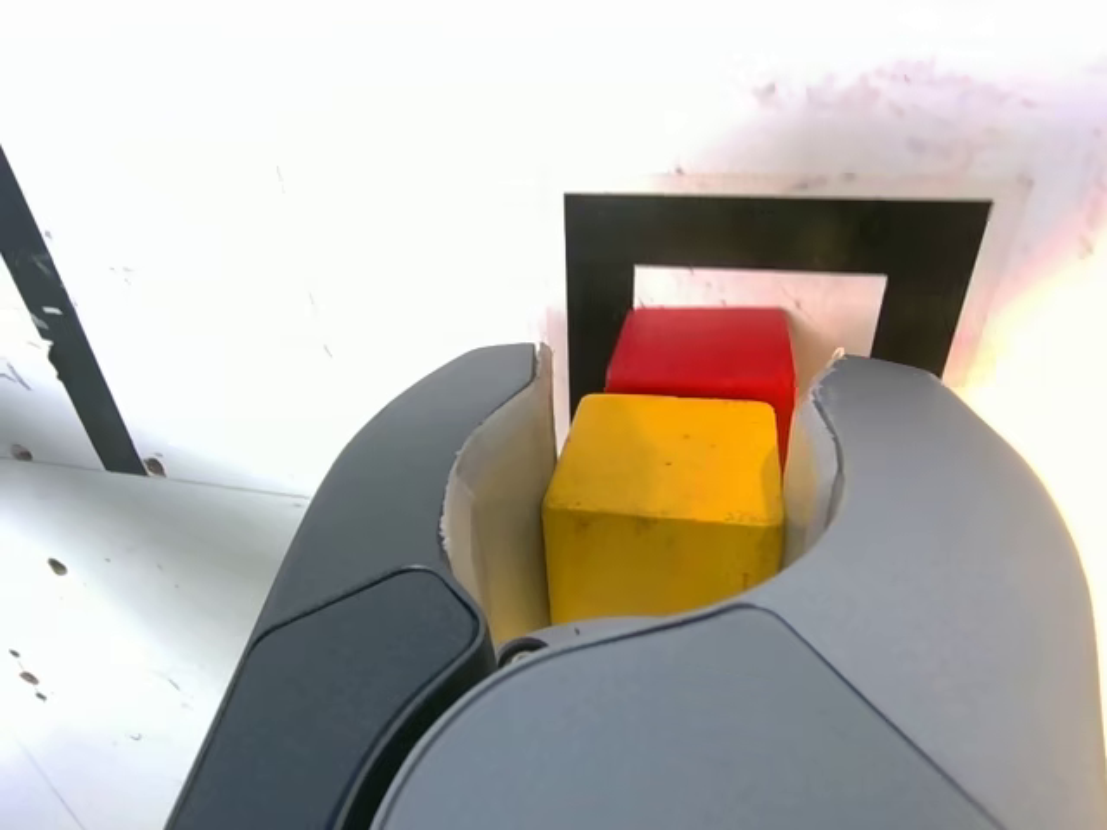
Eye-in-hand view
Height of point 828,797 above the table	5.5 inches.
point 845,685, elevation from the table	5.1 inches.
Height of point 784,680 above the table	5.1 inches.
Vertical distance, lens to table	6.7 inches.
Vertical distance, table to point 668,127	0.0 inches.
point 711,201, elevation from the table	0.0 inches.
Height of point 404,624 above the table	5.0 inches.
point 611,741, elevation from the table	5.4 inches.
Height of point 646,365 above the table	1.5 inches.
